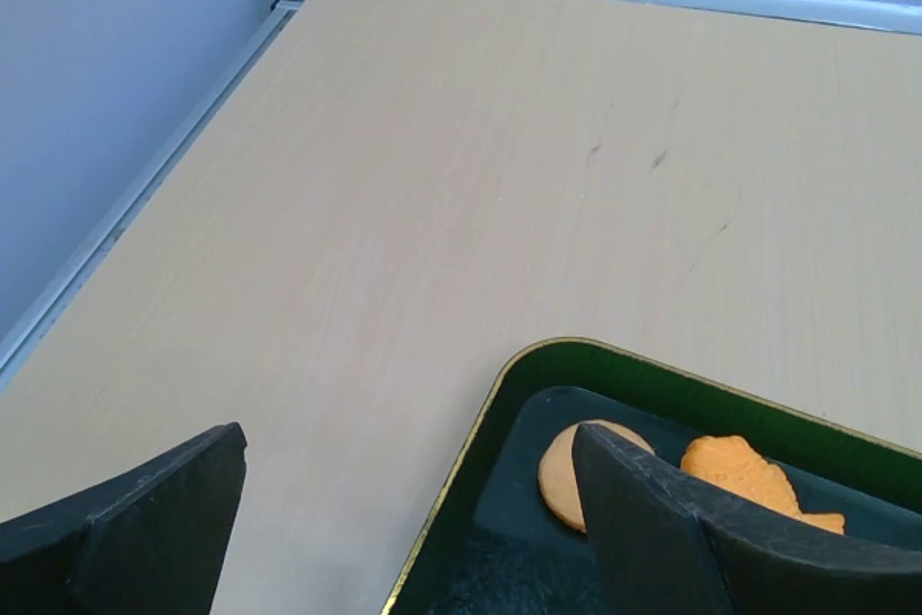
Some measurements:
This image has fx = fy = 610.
The side of the gripper that the dark green tray @ (868, 465) is on is the right.
In the pointing direction, the distance still to close between the jaws and the dark green tray @ (868, 465) is 0.022 m.
